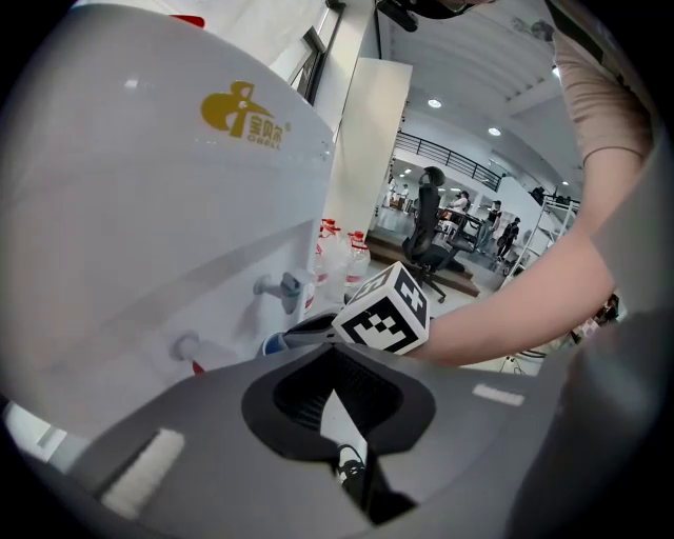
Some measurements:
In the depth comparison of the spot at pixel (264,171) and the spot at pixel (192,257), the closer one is the spot at pixel (192,257).
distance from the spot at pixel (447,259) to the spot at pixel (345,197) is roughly 996 millimetres
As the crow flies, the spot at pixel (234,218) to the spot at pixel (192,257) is 33 millimetres.
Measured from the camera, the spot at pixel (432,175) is 1106 millimetres away.
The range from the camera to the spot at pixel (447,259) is 1198 millimetres.
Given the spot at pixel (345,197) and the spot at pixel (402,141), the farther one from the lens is the spot at pixel (402,141).
